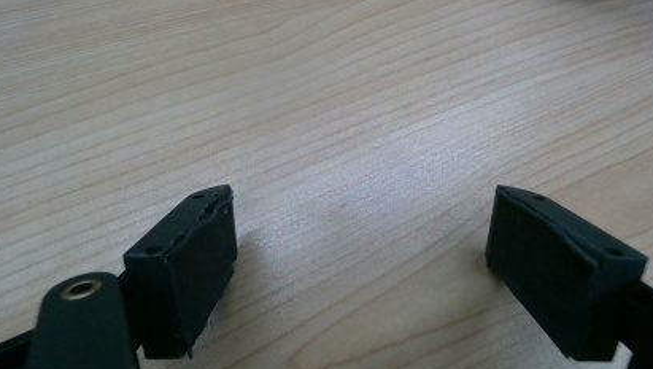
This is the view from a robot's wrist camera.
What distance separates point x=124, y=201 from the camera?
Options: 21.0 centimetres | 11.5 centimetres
11.5 centimetres
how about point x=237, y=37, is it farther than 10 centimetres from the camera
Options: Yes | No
Yes
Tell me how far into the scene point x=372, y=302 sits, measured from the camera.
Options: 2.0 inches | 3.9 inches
3.9 inches
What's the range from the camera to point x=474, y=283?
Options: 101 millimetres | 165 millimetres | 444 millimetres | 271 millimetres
101 millimetres
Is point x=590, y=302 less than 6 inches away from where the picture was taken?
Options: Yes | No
Yes
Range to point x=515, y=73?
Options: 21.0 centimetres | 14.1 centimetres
14.1 centimetres
